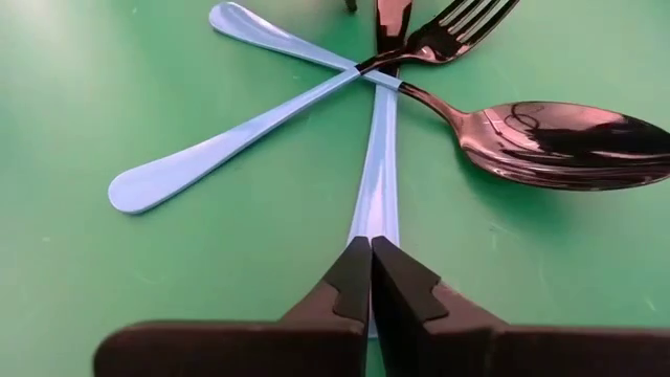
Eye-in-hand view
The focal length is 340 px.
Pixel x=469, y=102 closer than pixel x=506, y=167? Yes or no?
no
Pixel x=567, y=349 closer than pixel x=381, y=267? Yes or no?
yes
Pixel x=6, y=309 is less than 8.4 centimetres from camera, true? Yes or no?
no
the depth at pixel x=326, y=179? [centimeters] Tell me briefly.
Looks like 12.8 centimetres.
